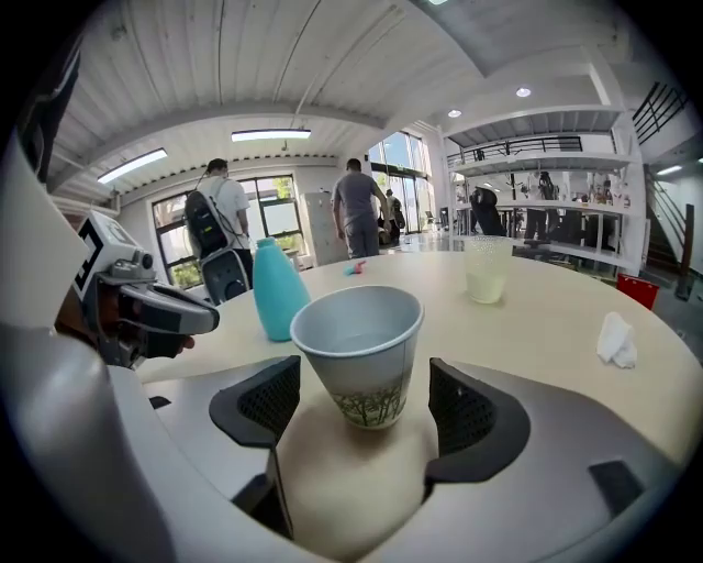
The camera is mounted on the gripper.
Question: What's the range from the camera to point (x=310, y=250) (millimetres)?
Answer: Its depth is about 4118 millimetres.

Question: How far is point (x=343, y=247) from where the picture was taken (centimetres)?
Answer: Its depth is about 418.6 centimetres.

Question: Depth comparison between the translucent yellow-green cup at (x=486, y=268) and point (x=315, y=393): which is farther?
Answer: Looks like the translucent yellow-green cup at (x=486, y=268).

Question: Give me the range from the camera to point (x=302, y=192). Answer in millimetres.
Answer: That's 3749 millimetres.

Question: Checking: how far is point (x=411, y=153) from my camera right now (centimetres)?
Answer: That's 565.3 centimetres.

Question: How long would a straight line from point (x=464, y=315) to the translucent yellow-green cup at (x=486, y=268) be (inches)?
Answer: My estimate is 3.0 inches.

